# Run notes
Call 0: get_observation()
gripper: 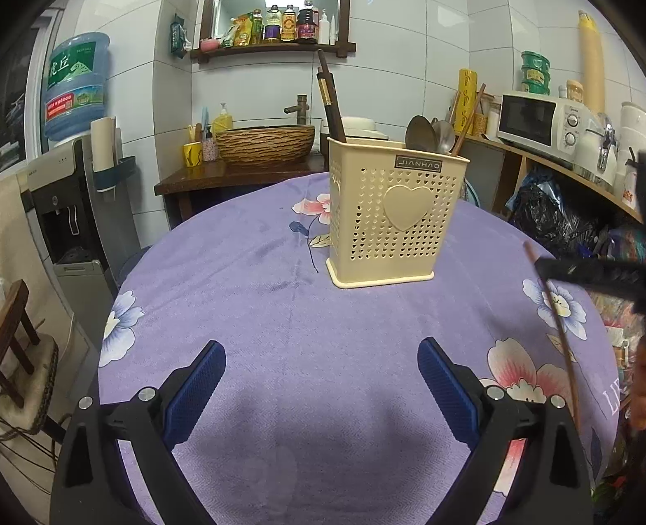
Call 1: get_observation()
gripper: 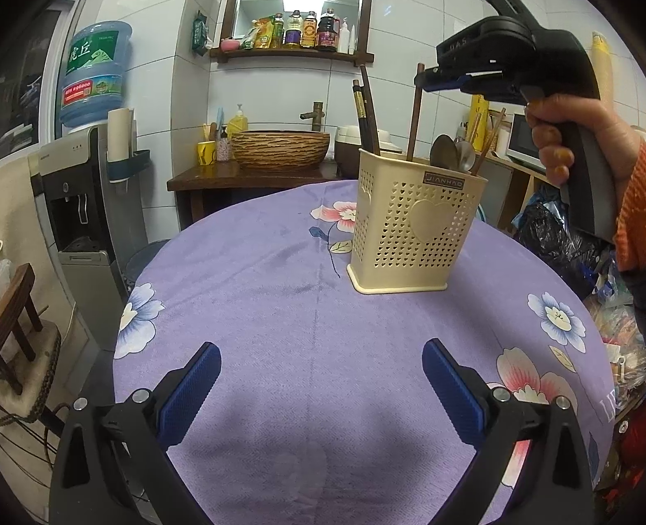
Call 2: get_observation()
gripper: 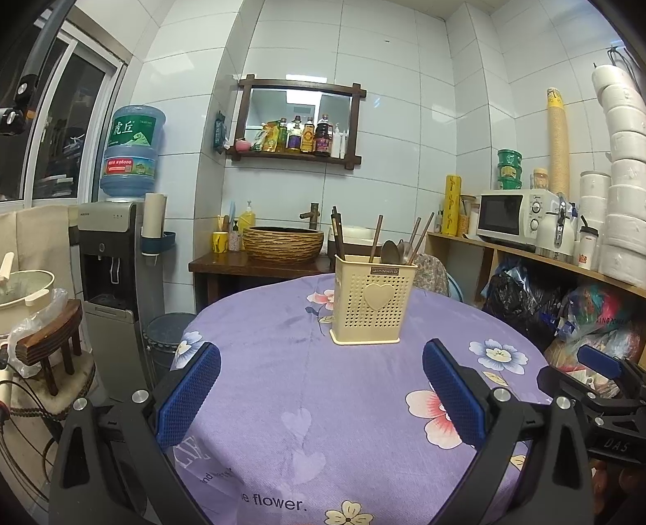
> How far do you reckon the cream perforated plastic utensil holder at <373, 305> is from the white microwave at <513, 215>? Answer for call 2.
940 millimetres
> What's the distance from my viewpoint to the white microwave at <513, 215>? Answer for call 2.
891 millimetres
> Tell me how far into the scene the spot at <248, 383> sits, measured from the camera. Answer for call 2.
305 millimetres
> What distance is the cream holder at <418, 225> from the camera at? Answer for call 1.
250 millimetres
